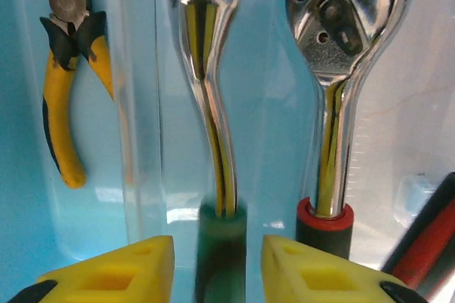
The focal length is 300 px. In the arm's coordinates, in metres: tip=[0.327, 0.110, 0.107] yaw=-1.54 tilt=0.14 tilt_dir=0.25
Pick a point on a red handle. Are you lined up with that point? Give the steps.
Red handle: at (429, 246)
Where the gripper would land: (217, 249)
Error right in the image ~ 0.065 m
Error up in the image ~ 0.003 m
Image right, in the arm's axes = (cos(yaw), sin(yaw)) = (cos(-1.54), sin(-1.54)) = (0.031, -1.000)
Image up, in the arm's axes = (-sin(yaw), cos(yaw)) = (1.000, 0.031)
Move = error right * image right + error up * image up = 0.065 * (0.031, -1.000) + 0.003 * (1.000, 0.031) = (0.005, -0.065) m
New position = tip + move = (0.327, 0.110) + (0.005, -0.065) = (0.332, 0.045) m
Distance to move = sqrt(0.005**2 + (-0.065)**2) = 0.065 m
Lined up (within 0.02 m)? 0.065 >= 0.02, so no
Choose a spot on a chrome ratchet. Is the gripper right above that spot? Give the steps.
Chrome ratchet: at (336, 63)
Where the gripper would land: (217, 249)
Error right in the image ~ 0.030 m
Error up in the image ~ 0.057 m
Image right, in the arm's axes = (cos(yaw), sin(yaw)) = (cos(-1.54), sin(-1.54)) = (0.031, -1.000)
Image up, in the arm's axes = (-sin(yaw), cos(yaw)) = (1.000, 0.031)
Move = error right * image right + error up * image up = 0.030 * (0.031, -1.000) + 0.057 * (1.000, 0.031) = (0.058, -0.028) m
New position = tip + move = (0.327, 0.110) + (0.058, -0.028) = (0.385, 0.082) m
Distance to move = sqrt(0.058**2 + (-0.028)**2) = 0.064 m
Lined up (within 0.02 m)? 0.064 >= 0.02, so no
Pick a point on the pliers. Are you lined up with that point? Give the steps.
Pliers: at (65, 93)
Where the gripper would land: (217, 249)
Error right in the image ~ -0.086 m
Error up in the image ~ 0.037 m
Image right, in the arm's axes = (cos(yaw), sin(yaw)) = (cos(-1.54), sin(-1.54)) = (0.031, -1.000)
Image up, in the arm's axes = (-sin(yaw), cos(yaw)) = (1.000, 0.031)
Move = error right * image right + error up * image up = -0.086 * (0.031, -1.000) + 0.037 * (1.000, 0.031) = (0.034, 0.087) m
New position = tip + move = (0.327, 0.110) + (0.034, 0.087) = (0.361, 0.197) m
Distance to move = sqrt(0.034**2 + 0.087**2) = 0.093 m
Lined up (within 0.02 m)? 0.093 >= 0.02, so no
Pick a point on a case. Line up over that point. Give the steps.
Case: at (5, 152)
Where the gripper would land: (217, 249)
Error right in the image ~ -0.114 m
Error up in the image ~ 0.009 m
Image right, in the arm's axes = (cos(yaw), sin(yaw)) = (cos(-1.54), sin(-1.54)) = (0.031, -1.000)
Image up, in the arm's axes = (-sin(yaw), cos(yaw)) = (1.000, 0.031)
Move = error right * image right + error up * image up = -0.114 * (0.031, -1.000) + 0.009 * (1.000, 0.031) = (0.005, 0.114) m
New position = tip + move = (0.327, 0.110) + (0.005, 0.114) = (0.332, 0.224) m
Distance to move = sqrt(0.005**2 + 0.114**2) = 0.114 m
Already lined up (within 0.02 m)? 0.114 >= 0.02, so no
